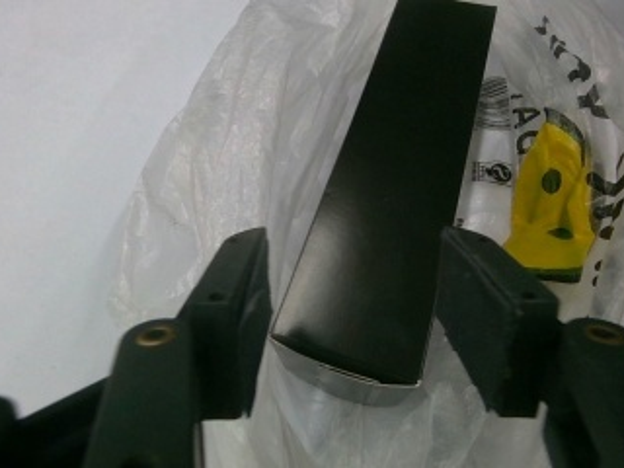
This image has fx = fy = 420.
**What's the range from the camera to the spot at pixel (457, 137)?**
Around 16.9 cm

**I want to know how far the spot at pixel (529, 437) is from the camera.**
Around 15.6 cm

**Which is further into the scene, the spot at pixel (180, 324) or the spot at pixel (112, 186)?**
The spot at pixel (112, 186)

**The spot at pixel (570, 176) is how far from the camera?**
Around 18.8 cm

**Which one is deeper in the image, the spot at pixel (355, 311) or the spot at pixel (49, 164)?**
The spot at pixel (49, 164)

**I'd like to know the distance between the spot at pixel (570, 176) and the spot at pixel (180, 324).**
Around 18.6 cm

